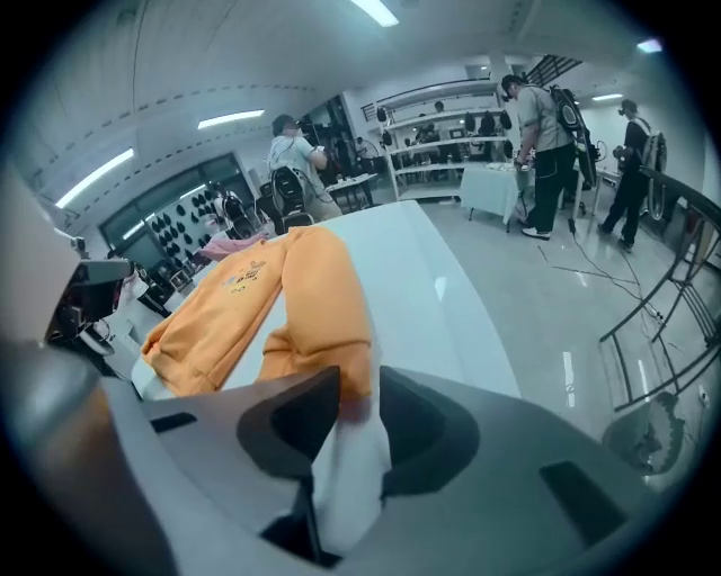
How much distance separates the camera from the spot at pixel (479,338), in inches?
4.4 in
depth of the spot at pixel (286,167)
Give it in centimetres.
105.4 cm
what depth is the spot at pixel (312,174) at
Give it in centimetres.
121.6 cm
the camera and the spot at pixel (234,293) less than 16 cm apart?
no
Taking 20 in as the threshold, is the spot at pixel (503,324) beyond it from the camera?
yes
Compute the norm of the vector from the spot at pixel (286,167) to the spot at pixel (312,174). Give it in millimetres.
227 mm
